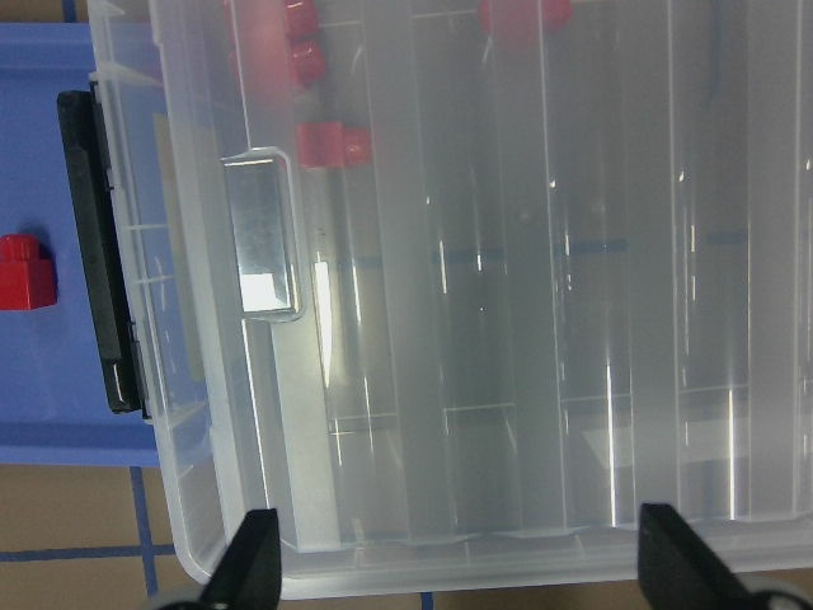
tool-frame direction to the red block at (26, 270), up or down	up
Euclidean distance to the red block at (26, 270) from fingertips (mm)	419
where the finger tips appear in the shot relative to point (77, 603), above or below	above
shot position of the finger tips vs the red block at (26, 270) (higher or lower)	lower
